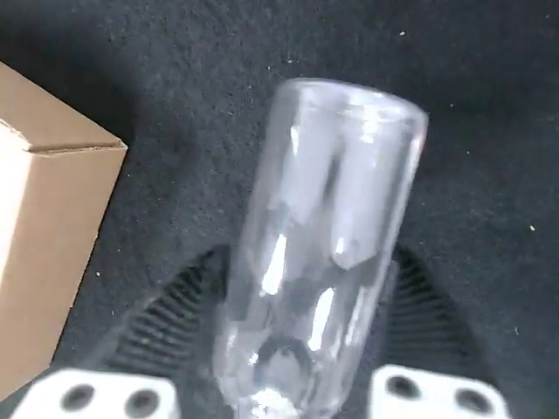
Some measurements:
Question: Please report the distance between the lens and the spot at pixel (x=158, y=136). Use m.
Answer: 0.178 metres

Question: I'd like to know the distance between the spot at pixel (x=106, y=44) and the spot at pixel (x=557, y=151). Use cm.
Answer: 18.1 centimetres

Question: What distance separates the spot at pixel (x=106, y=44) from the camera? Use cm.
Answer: 17.8 centimetres

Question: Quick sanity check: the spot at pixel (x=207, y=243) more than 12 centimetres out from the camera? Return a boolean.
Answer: True

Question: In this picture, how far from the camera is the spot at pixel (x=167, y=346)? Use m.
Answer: 0.103 metres

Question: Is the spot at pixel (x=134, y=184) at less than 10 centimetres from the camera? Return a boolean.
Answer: False

